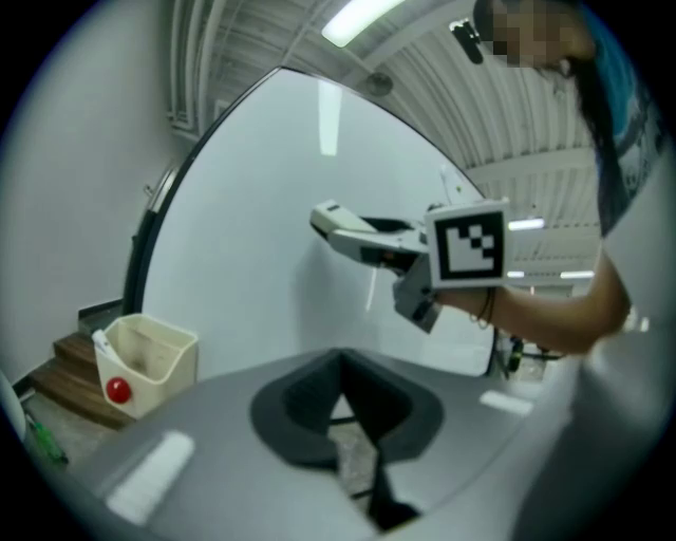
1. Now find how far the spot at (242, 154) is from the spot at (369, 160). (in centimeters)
28.1 cm
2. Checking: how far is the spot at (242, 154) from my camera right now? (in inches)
9.2 in
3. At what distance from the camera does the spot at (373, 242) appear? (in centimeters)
15.7 cm
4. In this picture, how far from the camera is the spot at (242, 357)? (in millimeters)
210 mm
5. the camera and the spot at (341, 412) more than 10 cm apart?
yes
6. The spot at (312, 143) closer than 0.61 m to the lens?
yes
